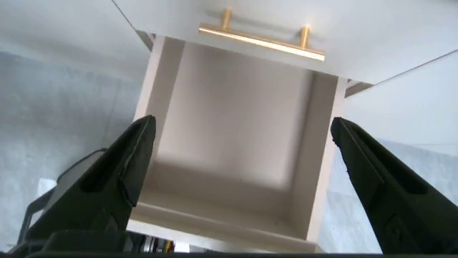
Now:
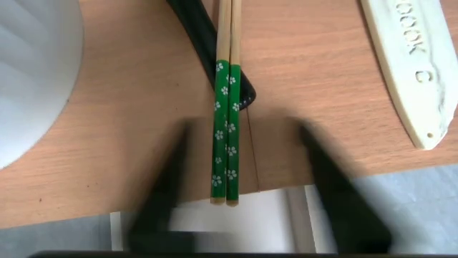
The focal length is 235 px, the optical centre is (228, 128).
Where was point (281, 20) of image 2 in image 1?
out of view
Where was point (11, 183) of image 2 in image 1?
out of view
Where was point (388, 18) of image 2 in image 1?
out of view
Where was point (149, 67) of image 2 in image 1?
out of view
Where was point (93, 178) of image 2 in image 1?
out of view
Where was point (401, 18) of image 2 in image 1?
out of view
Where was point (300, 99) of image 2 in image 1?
out of view
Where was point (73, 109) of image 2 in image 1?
out of view
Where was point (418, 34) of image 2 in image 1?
out of view
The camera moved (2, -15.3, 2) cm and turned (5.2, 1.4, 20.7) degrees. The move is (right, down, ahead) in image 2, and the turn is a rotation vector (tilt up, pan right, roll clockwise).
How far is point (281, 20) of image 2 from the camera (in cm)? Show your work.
Same point in image 1: out of view, so can't triangulate
Depth by eye ≈ 16.9 cm
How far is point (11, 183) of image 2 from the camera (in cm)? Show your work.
Same point in image 1: out of view, so can't triangulate
Depth by eye ≈ 13.9 cm
